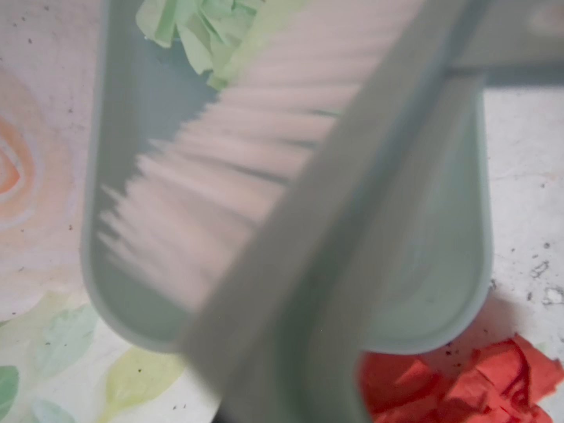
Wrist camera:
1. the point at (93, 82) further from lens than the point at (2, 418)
No
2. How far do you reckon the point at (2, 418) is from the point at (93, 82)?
Approximately 146 millimeters
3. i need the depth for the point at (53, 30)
Approximately 99 millimeters
